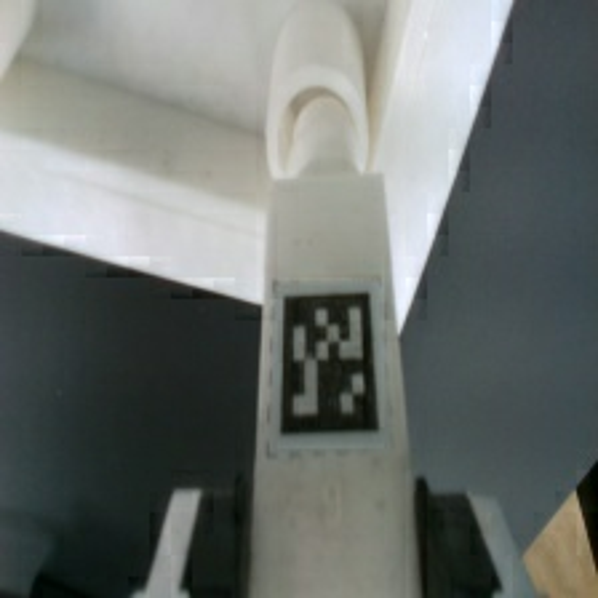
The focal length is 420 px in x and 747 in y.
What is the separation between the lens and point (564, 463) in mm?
262

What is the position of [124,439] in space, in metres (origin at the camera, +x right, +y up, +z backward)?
(-0.113, -0.051, -0.266)

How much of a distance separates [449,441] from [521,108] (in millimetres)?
130

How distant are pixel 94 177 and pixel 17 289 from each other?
9.6 centimetres

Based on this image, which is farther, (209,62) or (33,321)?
(33,321)

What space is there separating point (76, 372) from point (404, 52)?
0.205 metres

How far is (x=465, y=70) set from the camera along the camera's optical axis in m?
0.126

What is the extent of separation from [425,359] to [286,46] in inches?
5.01

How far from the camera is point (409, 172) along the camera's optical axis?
0.142m

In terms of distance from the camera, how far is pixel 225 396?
0.244m

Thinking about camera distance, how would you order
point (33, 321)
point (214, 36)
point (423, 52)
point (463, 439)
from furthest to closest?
point (463, 439) > point (33, 321) > point (214, 36) > point (423, 52)

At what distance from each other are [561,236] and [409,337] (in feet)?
0.237

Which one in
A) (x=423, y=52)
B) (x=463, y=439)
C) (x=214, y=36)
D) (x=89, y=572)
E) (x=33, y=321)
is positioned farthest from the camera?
(x=89, y=572)

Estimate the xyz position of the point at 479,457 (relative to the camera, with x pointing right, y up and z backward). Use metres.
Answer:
(0.109, -0.057, -0.263)

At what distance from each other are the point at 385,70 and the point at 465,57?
26mm

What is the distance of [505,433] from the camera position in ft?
0.823

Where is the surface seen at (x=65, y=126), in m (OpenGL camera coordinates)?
(-0.084, 0.033, -0.150)

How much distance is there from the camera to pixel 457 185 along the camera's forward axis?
0.178 m

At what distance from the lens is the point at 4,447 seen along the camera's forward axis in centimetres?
27.4

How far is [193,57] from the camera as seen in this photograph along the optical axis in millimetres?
155

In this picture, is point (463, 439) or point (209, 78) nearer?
point (209, 78)

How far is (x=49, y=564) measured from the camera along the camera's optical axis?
350mm

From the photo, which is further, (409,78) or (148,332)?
(148,332)
